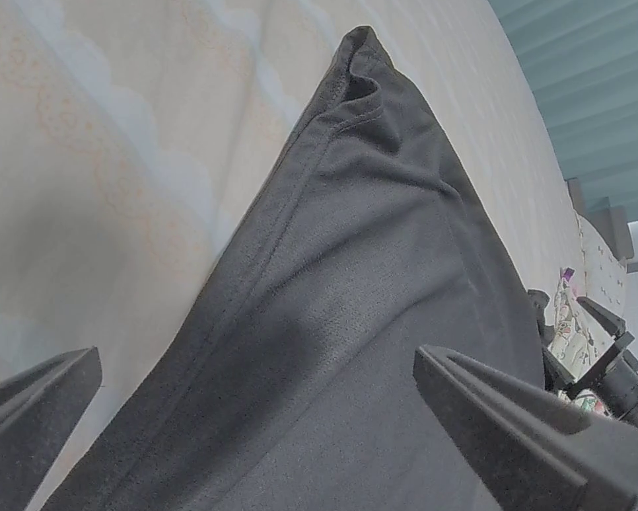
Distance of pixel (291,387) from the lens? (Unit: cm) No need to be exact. roughly 14 centimeters
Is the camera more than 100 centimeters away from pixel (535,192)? no
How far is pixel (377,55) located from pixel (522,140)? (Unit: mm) roughly 577 millimeters
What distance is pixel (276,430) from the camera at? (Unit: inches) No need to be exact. roughly 5 inches
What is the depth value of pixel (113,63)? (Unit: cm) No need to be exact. roughly 10 centimeters
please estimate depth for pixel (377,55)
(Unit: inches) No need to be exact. roughly 9 inches
